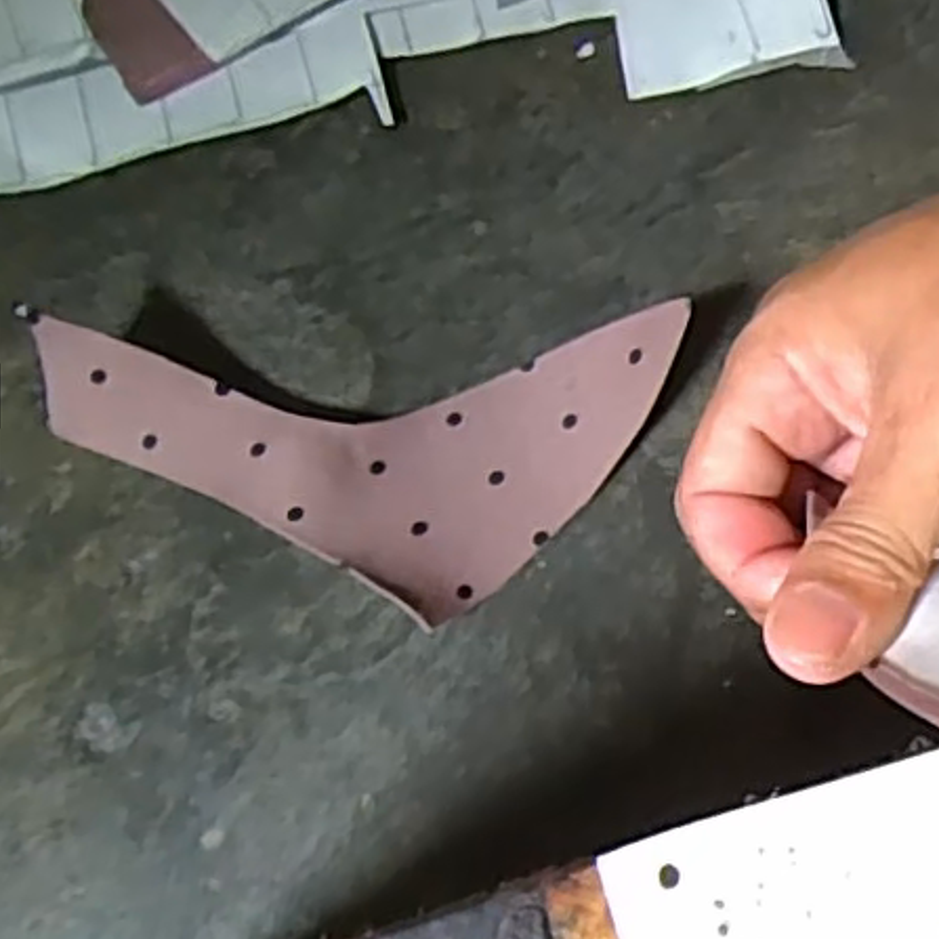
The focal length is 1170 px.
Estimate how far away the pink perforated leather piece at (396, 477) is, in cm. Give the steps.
Edges: (29, 331), (690, 315)
True size: about 21.6 cm
Apparent size = sqrt((690 - 29)^2 + (331 - 315)^2) = 661 px
Depth = focal length * true size / apparent size = 1170 * 21.6 / 661 = 38.2 cm
